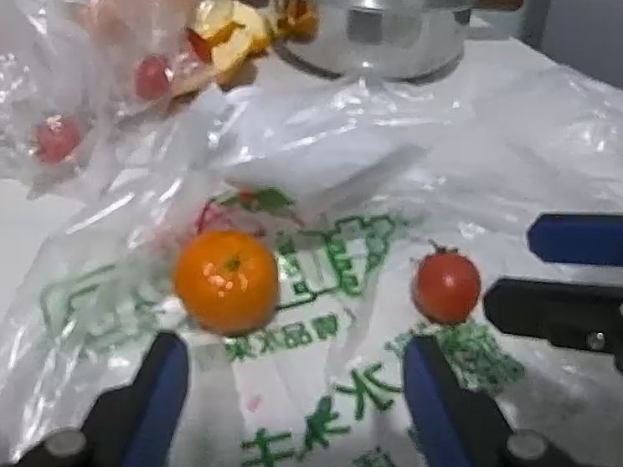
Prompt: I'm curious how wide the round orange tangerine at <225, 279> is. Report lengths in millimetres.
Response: 41 millimetres

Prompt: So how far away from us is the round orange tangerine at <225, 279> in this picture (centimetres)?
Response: 18.3 centimetres

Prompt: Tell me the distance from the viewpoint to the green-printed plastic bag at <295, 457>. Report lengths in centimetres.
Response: 16.4 centimetres

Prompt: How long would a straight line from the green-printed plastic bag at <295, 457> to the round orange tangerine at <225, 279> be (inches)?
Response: 2.7 inches

